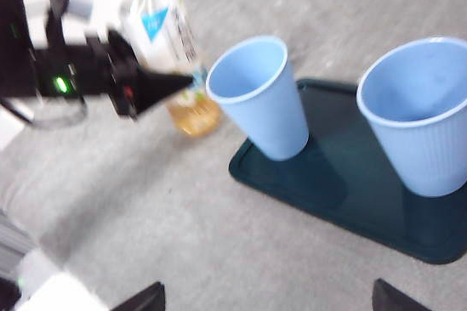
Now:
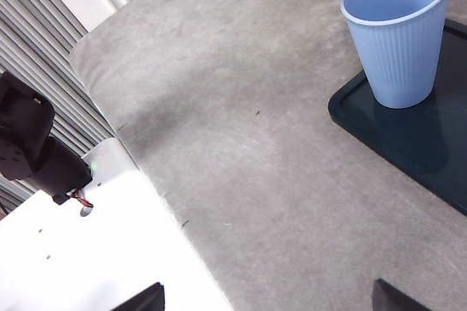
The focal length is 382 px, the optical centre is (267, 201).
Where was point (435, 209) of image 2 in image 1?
[334, 236]
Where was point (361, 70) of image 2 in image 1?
[247, 136]
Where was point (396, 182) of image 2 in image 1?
[299, 221]
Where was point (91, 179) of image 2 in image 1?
[20, 296]
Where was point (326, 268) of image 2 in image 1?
out of view
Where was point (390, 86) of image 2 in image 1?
[273, 143]
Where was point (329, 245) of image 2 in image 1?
[255, 294]
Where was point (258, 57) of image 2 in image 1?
[161, 142]
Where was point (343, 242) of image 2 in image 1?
[267, 288]
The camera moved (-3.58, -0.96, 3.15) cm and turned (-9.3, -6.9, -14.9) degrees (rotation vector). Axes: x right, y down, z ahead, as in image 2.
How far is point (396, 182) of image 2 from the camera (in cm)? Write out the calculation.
Same point in image 1: (299, 221)
Lens distortion: small
With the camera's turn undone = (299, 221) rotated by (9.3, 6.9, 14.9) degrees = (347, 173)
Shift in x = 347 − 396 = -49 px
Pixels from centre = 347 − 267 = 80 px
Depth = (focal length × move right − pixels from centre × move ahead) / shift = (382 × (-3.58) − 80 × 3.15) / (-49) = (-1367.56 − 252) / (-49) = -1619.56 / (-49) = 33.1 cm
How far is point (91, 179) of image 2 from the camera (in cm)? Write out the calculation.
Same point in image 1: (20, 296)
Lens distortion: small
With the camera's turn undone = (20, 296) rotated by (9.3, 6.9, 14.9) degrees = (76, 174)
Shift in x = 76 − 91 = -15 px
Pixels from centre = 76 − 267 = -191 px
Depth = (focal length × move right − pixels from centre × move ahead) / shift = (382 × (-3.58) − (-191) × 3.15) / (-15) = (-1367.56 − (-601.65)) / (-15) = -765.91 / (-15) = 51.1 cm
